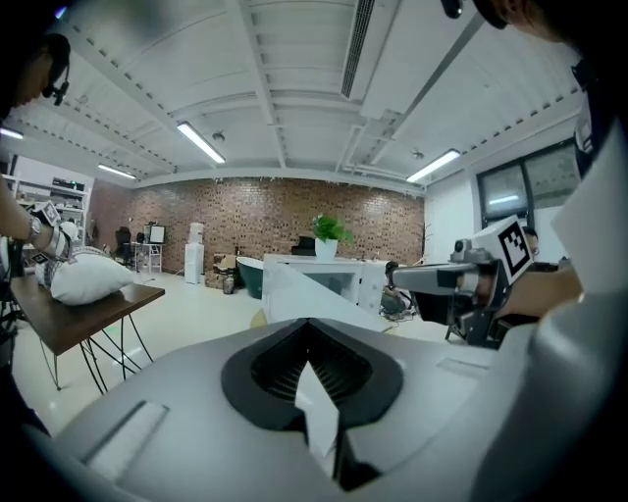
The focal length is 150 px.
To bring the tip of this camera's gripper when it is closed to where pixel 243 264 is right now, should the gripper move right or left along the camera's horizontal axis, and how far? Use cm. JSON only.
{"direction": "left", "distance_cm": 117.7}

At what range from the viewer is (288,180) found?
3.030m

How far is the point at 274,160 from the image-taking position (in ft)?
9.836

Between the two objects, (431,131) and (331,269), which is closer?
(331,269)

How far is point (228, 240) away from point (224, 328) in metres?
2.024

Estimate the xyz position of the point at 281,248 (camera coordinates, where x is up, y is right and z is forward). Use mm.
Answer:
(26, -650, 3036)

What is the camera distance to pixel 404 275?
163 millimetres

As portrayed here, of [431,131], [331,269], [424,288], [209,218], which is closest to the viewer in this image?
[424,288]

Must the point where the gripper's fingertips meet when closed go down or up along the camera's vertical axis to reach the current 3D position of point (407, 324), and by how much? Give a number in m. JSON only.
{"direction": "down", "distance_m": 1.051}

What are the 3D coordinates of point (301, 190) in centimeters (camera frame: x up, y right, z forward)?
(126.9, -22.9, 304.3)

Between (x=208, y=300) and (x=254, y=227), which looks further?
(x=254, y=227)

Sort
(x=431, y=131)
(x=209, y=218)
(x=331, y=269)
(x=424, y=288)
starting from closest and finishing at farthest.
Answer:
(x=424, y=288)
(x=331, y=269)
(x=431, y=131)
(x=209, y=218)

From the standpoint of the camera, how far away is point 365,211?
3.114 meters

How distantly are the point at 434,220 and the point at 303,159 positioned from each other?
324.8 centimetres

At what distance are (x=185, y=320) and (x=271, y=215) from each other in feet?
7.814

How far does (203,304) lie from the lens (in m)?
1.920

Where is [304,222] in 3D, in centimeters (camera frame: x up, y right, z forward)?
(58.0, -16.2, 305.0)

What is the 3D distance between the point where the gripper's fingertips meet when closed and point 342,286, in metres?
0.535

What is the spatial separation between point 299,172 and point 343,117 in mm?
1524

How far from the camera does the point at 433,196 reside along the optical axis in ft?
9.180

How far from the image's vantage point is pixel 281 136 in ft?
7.290

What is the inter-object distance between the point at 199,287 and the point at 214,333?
5.220ft

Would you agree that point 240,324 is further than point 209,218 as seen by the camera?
No

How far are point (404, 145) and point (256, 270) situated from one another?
335.7 cm

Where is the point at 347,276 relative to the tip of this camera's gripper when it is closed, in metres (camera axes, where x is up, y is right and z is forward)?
(-0.058, 0.137, 0.482)

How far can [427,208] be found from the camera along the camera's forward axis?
3.010m

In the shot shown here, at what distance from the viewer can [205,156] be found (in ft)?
8.464
